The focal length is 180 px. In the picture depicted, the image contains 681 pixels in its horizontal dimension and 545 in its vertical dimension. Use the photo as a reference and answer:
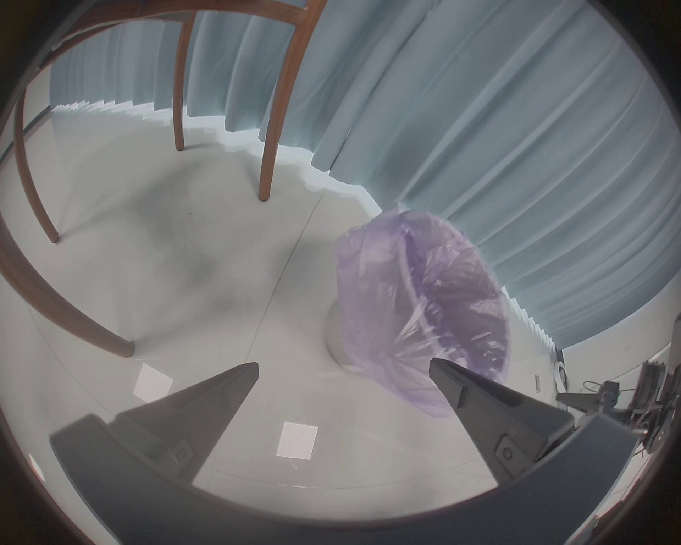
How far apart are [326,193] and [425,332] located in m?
0.52

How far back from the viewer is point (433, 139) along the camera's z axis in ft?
1.23

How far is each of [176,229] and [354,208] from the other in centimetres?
48.6

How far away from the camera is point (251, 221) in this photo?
1.255 ft

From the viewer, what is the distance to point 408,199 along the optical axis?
2.079ft

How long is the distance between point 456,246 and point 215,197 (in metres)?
0.51

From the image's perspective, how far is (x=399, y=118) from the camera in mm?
393

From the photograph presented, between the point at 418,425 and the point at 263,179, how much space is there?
0.66 meters

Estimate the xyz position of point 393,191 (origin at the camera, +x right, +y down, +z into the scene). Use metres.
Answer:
(0.165, -0.251, 0.528)

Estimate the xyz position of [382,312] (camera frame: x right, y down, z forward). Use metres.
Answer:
(0.035, 0.033, 0.147)

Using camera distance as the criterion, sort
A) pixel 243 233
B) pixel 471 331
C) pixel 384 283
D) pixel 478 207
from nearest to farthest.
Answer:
1. pixel 384 283
2. pixel 471 331
3. pixel 243 233
4. pixel 478 207

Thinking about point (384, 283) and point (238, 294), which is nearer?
point (384, 283)

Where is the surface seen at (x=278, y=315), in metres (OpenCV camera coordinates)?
(-0.112, 0.079, 0.319)

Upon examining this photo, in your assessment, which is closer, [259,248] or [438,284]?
[438,284]

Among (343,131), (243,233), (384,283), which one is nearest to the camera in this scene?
(384,283)

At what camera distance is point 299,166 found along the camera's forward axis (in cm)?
55.3

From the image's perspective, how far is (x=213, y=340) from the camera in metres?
0.25

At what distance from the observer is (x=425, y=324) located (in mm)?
127

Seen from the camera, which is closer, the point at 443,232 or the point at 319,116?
the point at 443,232

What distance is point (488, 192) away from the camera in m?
0.51

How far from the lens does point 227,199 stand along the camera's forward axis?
37.9 centimetres

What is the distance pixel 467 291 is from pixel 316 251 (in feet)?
1.05

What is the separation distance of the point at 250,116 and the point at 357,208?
46.6cm
